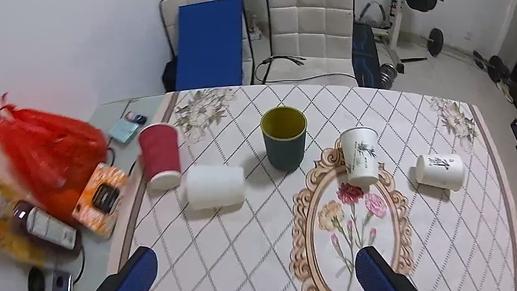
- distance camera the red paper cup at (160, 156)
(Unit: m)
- 0.415 meters
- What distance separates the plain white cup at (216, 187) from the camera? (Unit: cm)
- 37.6 centimeters
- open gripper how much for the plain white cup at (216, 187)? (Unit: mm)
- 94 millimeters
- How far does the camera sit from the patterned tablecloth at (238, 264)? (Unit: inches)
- 14.7 inches
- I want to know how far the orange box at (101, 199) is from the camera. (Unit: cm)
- 40.5 centimeters
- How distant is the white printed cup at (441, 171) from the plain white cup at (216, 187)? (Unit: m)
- 0.396 meters
